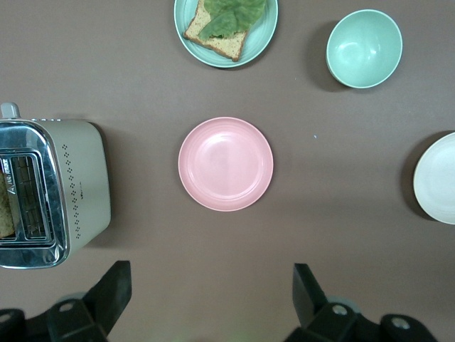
The pink plate near column 225, row 157 has a width of 8 inches.
